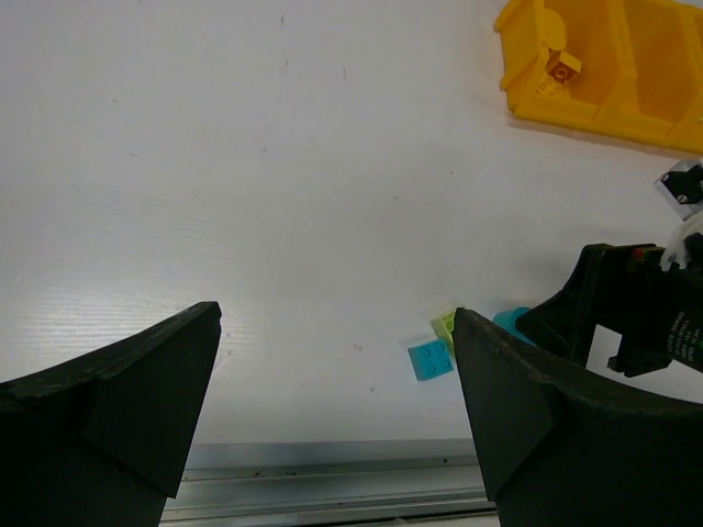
the spot at column 30, row 395 range from camera (centimeters):
6.8
Euclidean distance the spot at column 30, row 395 to the spot at column 28, row 227 (centimeters):
35.3
distance camera to the spot at column 259, row 129 (centimeters):
42.5
closer one (the spot at column 455, row 429, the spot at column 58, row 242):
spot at column 58, row 242
